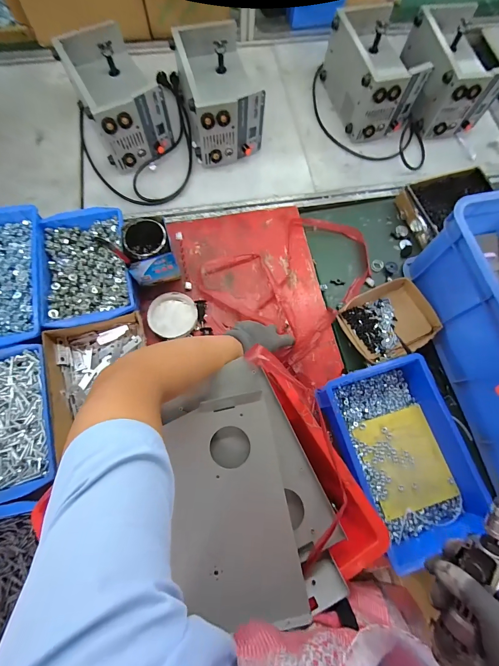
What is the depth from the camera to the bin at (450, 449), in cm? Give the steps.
Opposite edges: (356, 370), (440, 552)
Real span across the view ≈ 35.6 cm
Span in pixels = √((440 − 356)² + (552 − 370)²) = 200 px
Focal length ≈ 300 px
Distance = focal length × real span ÷ span in pixels = 300 × 35.6 ÷ 200 = 53.4 cm
